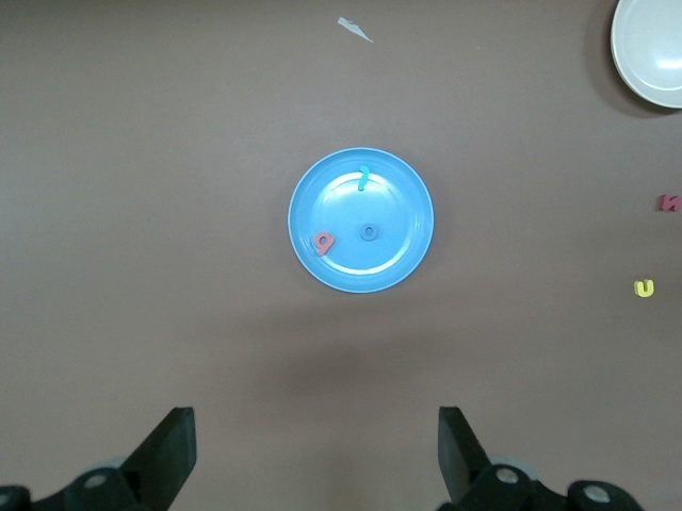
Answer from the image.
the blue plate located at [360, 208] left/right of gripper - Right.
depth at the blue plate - 57.8 cm.
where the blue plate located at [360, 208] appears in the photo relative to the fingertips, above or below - Above.
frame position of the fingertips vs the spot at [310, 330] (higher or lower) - Lower.
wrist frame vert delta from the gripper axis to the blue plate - 9.8 cm up.
